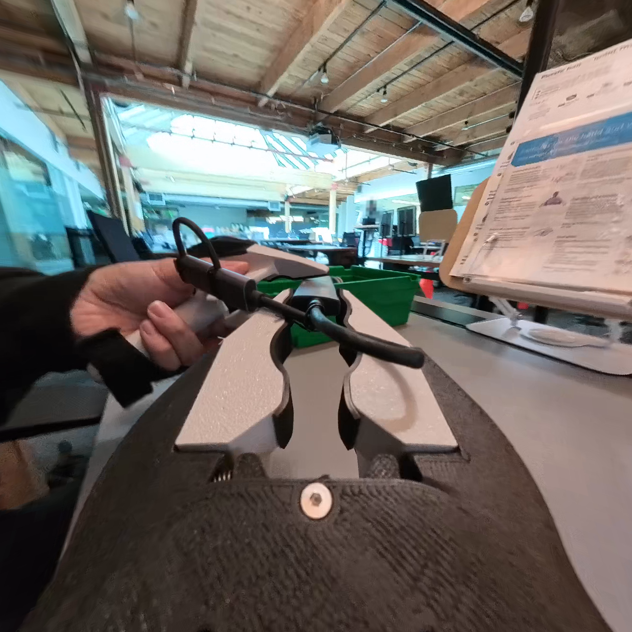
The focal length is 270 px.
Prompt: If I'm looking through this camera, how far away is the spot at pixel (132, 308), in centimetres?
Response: 19.6

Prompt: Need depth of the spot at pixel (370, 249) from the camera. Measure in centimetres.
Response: 483.3

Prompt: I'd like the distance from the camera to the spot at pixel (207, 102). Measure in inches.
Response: 175.0

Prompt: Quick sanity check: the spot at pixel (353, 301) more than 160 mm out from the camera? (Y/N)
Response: N

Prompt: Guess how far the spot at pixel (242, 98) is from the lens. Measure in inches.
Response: 189.0

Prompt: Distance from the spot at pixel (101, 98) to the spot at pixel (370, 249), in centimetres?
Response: 468.6

